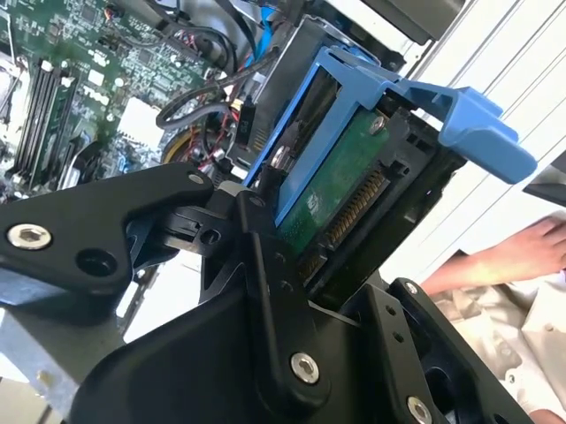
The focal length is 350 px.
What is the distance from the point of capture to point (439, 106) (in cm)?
9.1

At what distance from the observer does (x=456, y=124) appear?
7.8 centimetres

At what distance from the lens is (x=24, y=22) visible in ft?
1.105

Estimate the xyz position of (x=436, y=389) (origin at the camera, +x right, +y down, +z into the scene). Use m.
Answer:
(0.043, 0.050, 0.097)

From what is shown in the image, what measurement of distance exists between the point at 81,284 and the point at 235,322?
31 millimetres

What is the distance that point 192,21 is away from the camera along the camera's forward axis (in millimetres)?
345

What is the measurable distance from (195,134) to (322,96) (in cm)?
21.7

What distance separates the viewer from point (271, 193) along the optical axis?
138mm

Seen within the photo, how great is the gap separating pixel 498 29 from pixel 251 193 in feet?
1.190

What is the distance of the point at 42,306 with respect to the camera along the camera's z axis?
64 millimetres

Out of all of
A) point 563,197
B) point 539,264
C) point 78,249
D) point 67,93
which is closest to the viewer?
point 78,249

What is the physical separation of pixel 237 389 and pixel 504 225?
0.661 m

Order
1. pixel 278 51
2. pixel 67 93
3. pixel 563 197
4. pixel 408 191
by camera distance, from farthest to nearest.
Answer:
pixel 563 197 → pixel 67 93 → pixel 278 51 → pixel 408 191

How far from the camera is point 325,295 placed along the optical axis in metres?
0.108

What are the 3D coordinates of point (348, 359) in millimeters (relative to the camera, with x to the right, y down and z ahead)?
(16, 36, 84)

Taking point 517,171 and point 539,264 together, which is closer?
point 517,171

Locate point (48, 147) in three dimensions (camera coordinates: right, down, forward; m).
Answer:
(-0.257, -0.070, 0.381)

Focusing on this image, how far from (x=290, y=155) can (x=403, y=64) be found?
0.120 m

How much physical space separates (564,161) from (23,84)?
2.288ft

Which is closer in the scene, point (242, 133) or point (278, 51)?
point (242, 133)

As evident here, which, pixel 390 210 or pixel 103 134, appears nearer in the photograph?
pixel 390 210

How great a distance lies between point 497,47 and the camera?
352 millimetres

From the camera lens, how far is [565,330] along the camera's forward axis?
0.673 meters
